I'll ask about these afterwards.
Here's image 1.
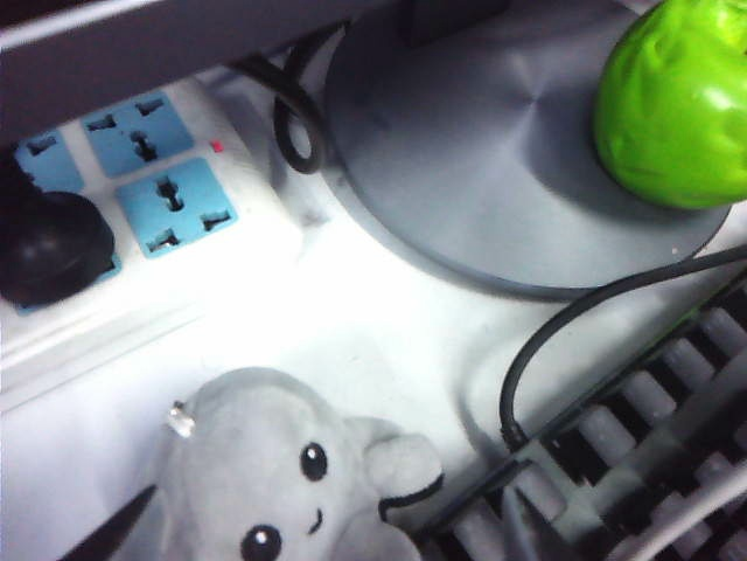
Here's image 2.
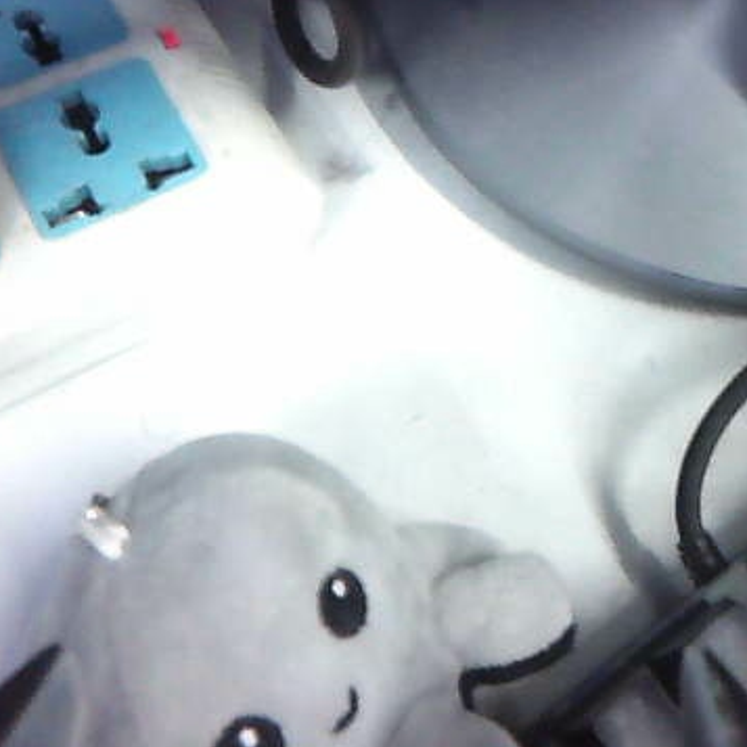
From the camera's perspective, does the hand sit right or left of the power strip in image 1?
right
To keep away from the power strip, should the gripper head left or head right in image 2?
right
